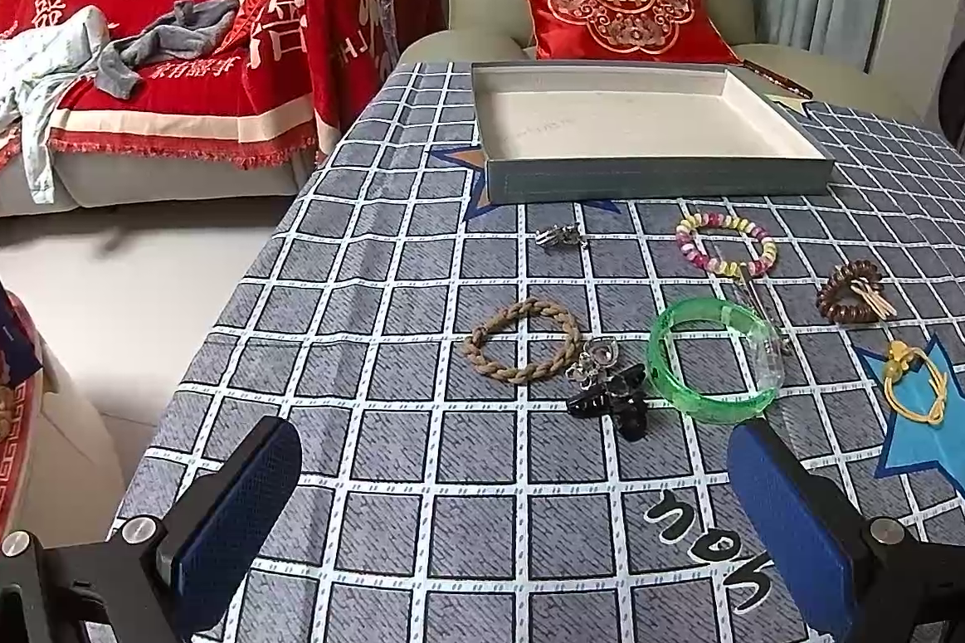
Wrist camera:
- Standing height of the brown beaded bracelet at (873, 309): 0.9 inches
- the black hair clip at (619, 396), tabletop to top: 0.6 inches
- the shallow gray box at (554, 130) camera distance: 17.1 inches
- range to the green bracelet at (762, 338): 10.3 inches
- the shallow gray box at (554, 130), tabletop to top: 1.4 inches
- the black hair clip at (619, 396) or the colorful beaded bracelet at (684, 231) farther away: the colorful beaded bracelet
